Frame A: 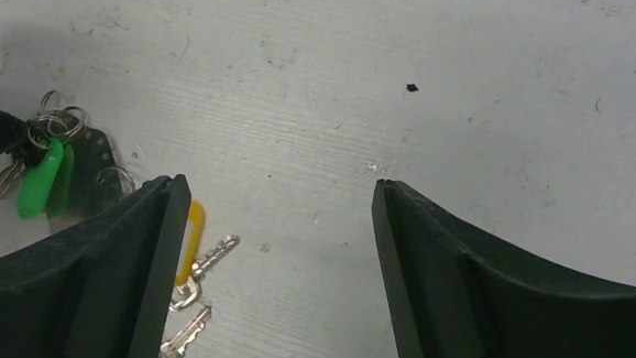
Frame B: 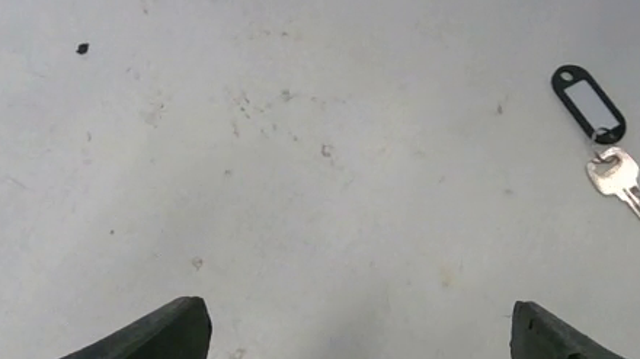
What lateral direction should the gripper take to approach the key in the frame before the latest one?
Left.
